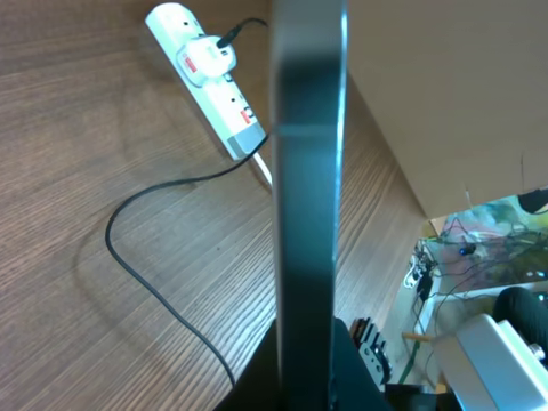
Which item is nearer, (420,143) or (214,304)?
(214,304)

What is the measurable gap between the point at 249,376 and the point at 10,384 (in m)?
0.312

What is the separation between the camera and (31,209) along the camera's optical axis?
1.082 ft

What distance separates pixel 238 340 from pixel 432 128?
0.581 m

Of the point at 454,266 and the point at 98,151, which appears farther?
the point at 454,266

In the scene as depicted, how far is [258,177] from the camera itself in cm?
51.8

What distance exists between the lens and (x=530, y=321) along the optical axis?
1.468 m

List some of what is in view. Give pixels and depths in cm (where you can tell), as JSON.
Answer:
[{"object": "phone", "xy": [308, 171], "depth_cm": 5.0}, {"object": "thin black charger cable", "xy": [129, 270]}]

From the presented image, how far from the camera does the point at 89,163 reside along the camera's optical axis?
372 mm

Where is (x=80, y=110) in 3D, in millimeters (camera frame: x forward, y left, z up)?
(381, 189, 94)

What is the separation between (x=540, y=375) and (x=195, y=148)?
415 mm

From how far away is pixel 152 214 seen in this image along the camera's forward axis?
0.401 meters

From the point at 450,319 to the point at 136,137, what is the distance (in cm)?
241.5

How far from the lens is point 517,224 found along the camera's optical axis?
212.4 centimetres

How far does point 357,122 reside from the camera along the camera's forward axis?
29.66 inches

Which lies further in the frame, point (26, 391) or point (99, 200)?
point (99, 200)

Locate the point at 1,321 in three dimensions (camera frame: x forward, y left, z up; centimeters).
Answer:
(29.7, 20.4, -8.8)

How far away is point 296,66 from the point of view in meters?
0.046
